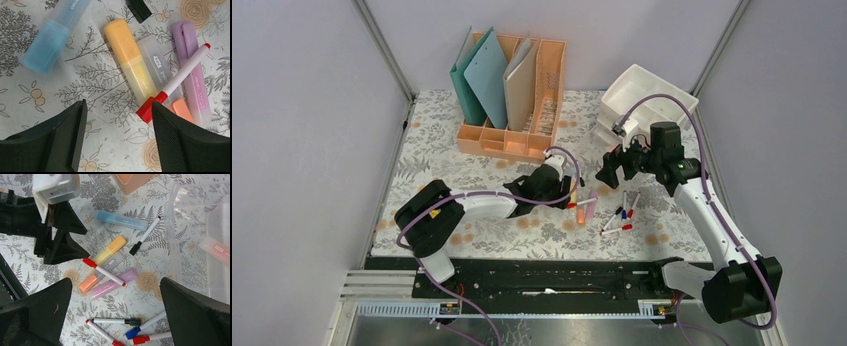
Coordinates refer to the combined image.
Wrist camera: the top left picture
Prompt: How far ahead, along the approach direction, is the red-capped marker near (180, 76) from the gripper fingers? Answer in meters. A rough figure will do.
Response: That'd be 0.04 m.

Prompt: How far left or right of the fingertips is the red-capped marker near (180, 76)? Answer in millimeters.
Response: Around 62 mm to the right.

